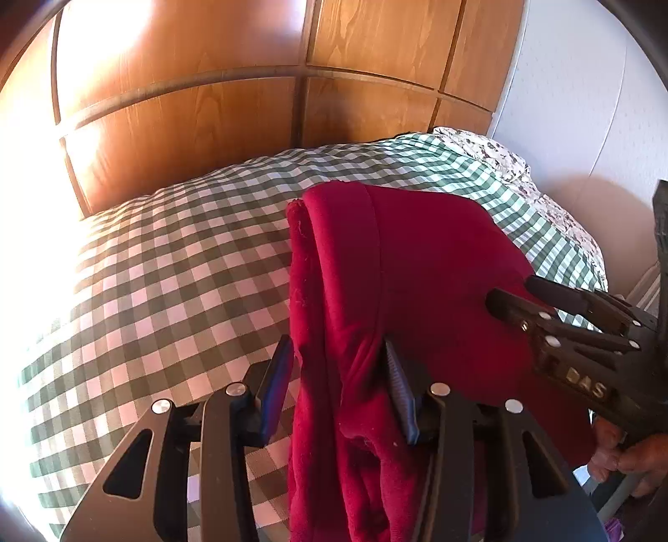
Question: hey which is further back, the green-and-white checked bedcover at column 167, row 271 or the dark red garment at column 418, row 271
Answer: the green-and-white checked bedcover

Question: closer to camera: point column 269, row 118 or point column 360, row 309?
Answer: point column 360, row 309

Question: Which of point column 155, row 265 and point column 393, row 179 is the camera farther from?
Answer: point column 393, row 179

